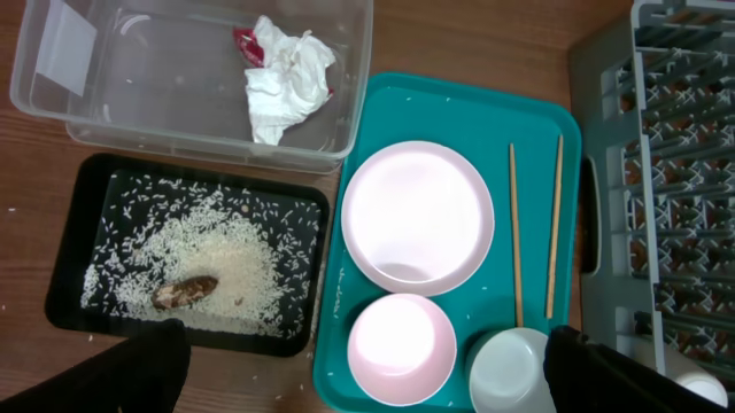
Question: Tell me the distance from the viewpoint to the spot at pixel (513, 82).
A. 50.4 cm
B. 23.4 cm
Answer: A. 50.4 cm

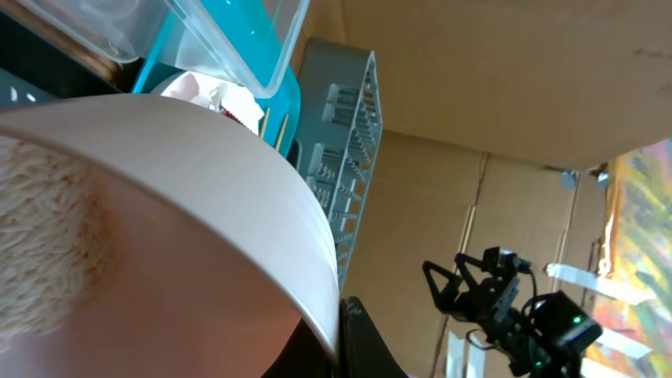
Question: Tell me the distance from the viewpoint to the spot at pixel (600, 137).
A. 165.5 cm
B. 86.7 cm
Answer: B. 86.7 cm

